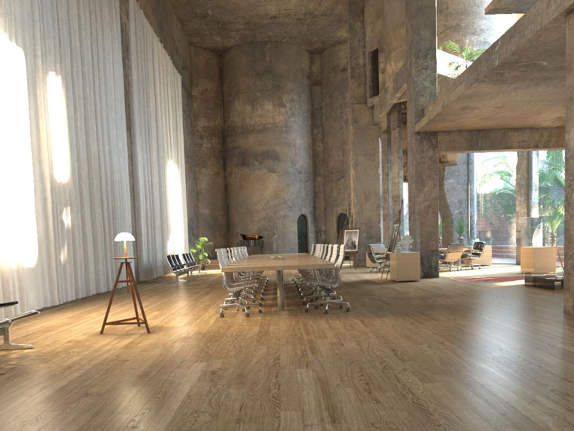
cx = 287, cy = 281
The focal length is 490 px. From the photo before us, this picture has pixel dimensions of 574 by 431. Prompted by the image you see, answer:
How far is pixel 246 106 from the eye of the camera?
85.6ft

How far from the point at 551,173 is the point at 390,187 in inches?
653

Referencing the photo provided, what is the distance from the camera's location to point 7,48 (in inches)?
300

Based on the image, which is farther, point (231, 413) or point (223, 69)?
point (223, 69)

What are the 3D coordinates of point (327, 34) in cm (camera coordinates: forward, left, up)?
(2508, -207, 1260)

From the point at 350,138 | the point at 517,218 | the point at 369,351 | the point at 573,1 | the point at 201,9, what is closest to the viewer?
the point at 369,351

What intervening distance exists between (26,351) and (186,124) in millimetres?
20586

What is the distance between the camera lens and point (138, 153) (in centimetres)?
1488

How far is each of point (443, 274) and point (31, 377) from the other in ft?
40.6

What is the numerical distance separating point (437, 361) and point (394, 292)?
5.75 m

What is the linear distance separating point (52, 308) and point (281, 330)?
5406 mm

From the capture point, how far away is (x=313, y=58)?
1089 inches

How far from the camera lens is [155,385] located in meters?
3.87

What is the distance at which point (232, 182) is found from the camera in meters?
27.2

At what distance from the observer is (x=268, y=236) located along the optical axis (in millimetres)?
26446

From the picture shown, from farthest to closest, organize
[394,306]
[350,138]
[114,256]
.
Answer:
[350,138], [114,256], [394,306]

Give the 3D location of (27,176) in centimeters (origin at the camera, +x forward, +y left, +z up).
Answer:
(824, 434, 177)

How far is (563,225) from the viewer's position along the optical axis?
31747mm

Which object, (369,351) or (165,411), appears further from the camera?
(369,351)

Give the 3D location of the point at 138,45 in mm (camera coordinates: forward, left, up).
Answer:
(15250, 4590, 7329)

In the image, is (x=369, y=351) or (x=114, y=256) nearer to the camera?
(x=369, y=351)

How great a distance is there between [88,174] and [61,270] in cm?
271

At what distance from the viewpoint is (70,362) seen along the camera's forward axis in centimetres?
477
